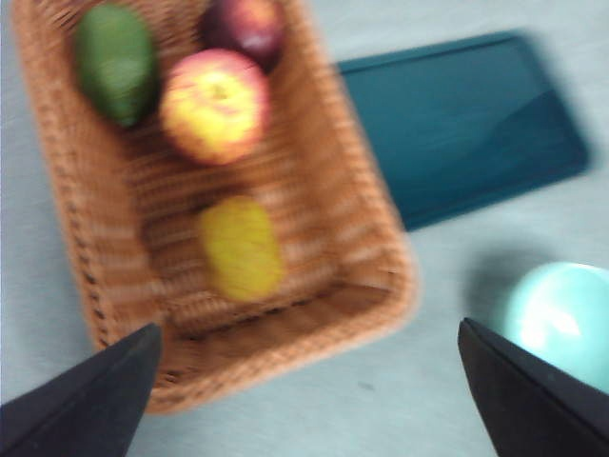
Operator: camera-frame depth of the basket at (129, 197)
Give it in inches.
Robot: 12.2
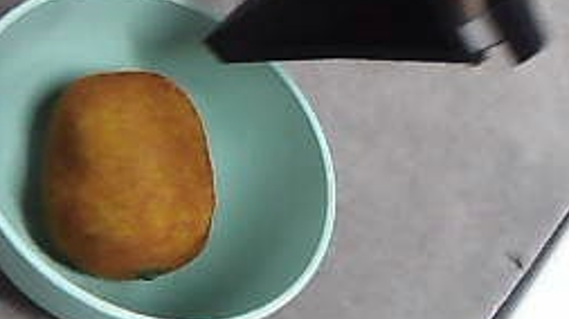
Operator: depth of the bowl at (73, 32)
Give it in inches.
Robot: 12.9
